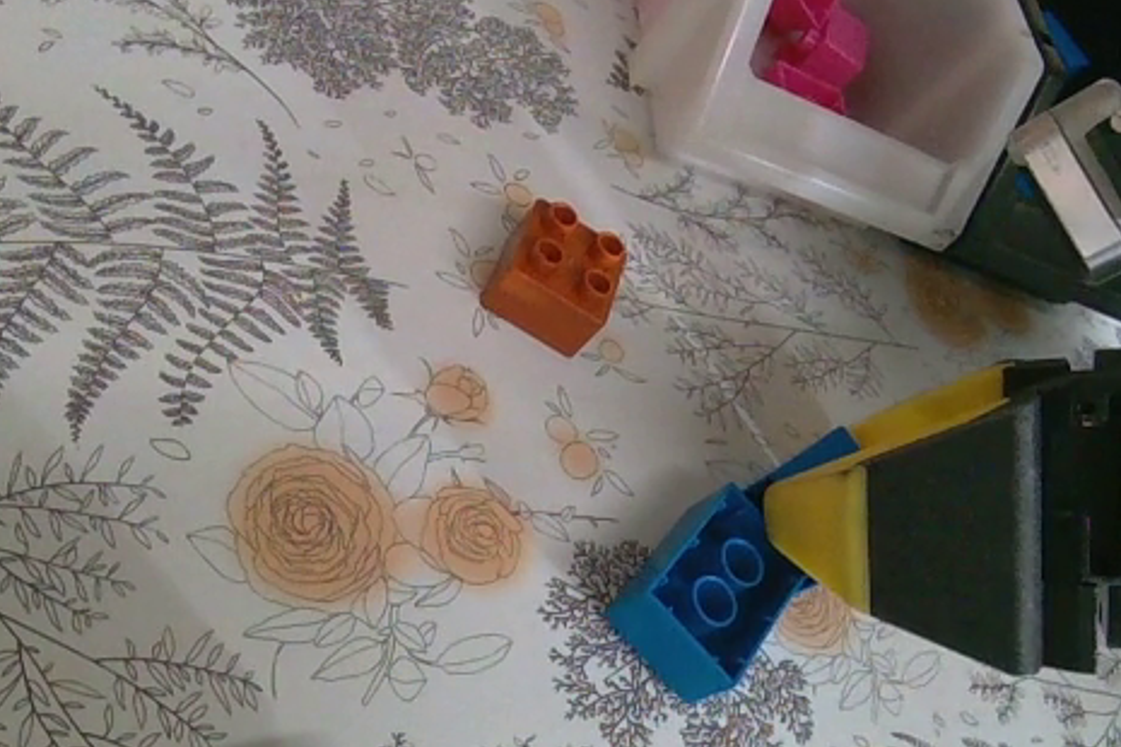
The horizontal direction the orange lego at pixel (x=555, y=283) must move in the image to reach the pink lego at pixel (x=832, y=54) is right.
the on-screen vertical direction for getting the orange lego at pixel (x=555, y=283) to the pink lego at pixel (x=832, y=54) is up
